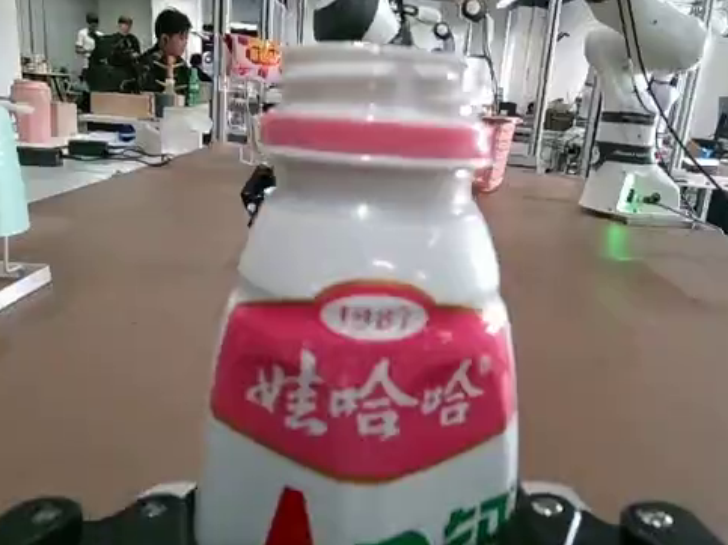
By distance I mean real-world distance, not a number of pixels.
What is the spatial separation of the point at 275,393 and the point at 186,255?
60.8cm

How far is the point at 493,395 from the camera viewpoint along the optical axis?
8.7 centimetres

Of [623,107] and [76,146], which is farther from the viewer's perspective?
[76,146]

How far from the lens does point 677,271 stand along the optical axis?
2.546 feet

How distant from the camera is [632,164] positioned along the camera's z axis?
1.136m

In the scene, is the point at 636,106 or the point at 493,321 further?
the point at 636,106

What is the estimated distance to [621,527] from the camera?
0.315ft

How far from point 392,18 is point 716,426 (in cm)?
53.7

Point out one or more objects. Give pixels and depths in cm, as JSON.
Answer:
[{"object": "bottle", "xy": [357, 392], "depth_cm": 7.9}]

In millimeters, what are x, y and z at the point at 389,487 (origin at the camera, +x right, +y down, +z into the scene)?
(4, 30, 81)

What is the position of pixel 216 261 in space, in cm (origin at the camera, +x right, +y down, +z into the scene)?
(-16.0, -1.3, 65.0)

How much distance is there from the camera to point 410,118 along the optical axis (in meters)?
0.084

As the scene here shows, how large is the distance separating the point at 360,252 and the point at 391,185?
1.1 centimetres

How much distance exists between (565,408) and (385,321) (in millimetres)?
348

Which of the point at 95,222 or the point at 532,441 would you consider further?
the point at 95,222

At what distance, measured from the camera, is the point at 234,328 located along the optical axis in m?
0.086

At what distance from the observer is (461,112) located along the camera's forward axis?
8.9 centimetres

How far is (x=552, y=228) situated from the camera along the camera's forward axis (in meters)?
0.996
